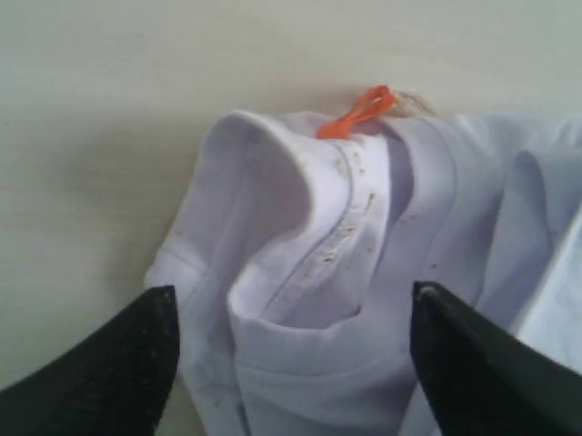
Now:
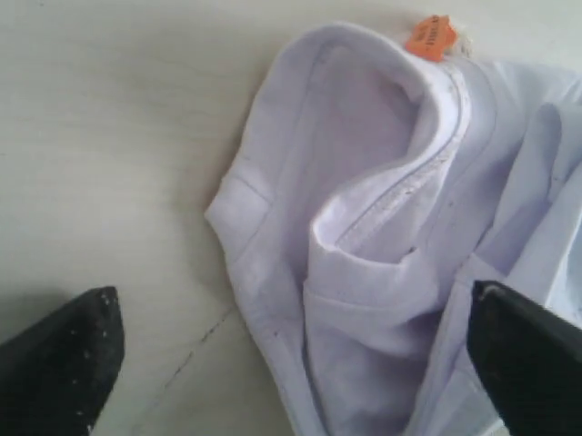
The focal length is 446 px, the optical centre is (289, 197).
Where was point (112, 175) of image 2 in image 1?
[49, 256]
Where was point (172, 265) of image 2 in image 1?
hidden
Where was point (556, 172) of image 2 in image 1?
[549, 223]
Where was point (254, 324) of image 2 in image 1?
[191, 394]
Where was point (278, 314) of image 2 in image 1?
[219, 385]
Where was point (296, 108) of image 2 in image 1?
[231, 184]
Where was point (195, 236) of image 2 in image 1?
hidden
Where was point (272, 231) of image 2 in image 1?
[209, 300]
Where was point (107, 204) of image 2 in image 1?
[44, 281]
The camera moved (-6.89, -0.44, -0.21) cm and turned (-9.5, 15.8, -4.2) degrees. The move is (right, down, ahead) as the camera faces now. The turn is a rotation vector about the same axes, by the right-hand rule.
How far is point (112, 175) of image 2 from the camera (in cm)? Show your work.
In image 1: (49, 256)
Lens distortion: small
Corrected for the turn = (49, 256) rotated by (9.5, -15.8, 4.2) degrees = (-143, 159)
Shift in x = -143 - 112 = -255 px
Pixels from centre = -143 - 289 = -432 px
Depth = (focal length * move right - pixels from centre * move ahead) / shift = (446 * (-6.89) - (-432) * (-0.21)) / (-255) = (-3072.94 - 90.72) / (-255) = -3163.66 / (-255) = 12.4 cm
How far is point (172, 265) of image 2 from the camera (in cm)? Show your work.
In image 1: hidden, so can't triangulate
Depth by eye ~ 13.7 cm
